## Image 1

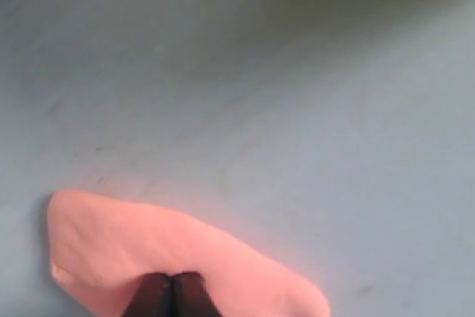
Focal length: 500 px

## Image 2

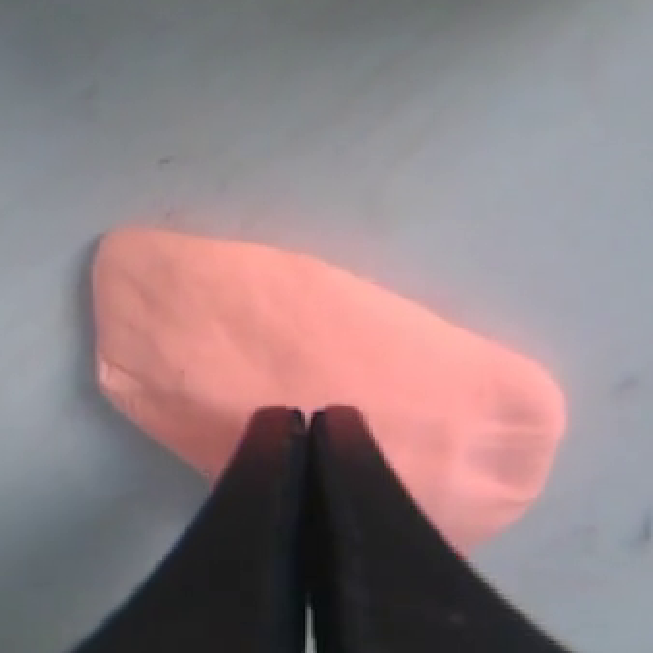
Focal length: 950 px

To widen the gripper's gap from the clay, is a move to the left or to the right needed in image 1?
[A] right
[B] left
A
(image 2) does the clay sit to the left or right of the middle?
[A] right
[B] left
B
